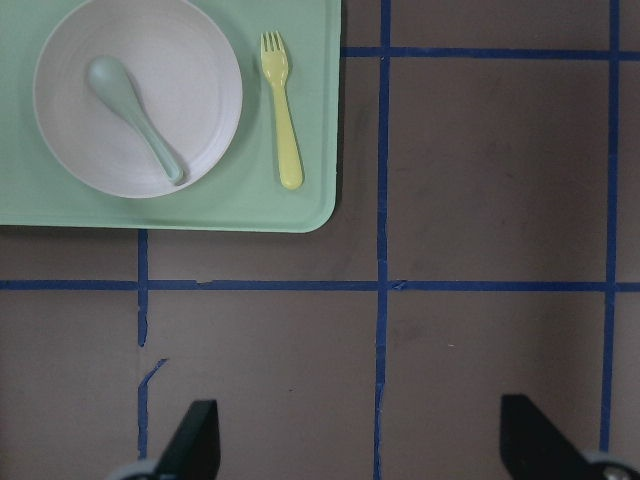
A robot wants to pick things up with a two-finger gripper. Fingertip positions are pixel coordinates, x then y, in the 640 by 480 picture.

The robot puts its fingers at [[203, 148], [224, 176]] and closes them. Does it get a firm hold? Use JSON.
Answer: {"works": true}

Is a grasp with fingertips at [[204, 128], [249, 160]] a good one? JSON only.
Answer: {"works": true}

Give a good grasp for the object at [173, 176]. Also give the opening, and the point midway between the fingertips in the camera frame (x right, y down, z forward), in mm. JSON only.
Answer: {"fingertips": [[200, 152], [220, 178]], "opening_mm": 33, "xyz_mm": [-111, -76, 467]}

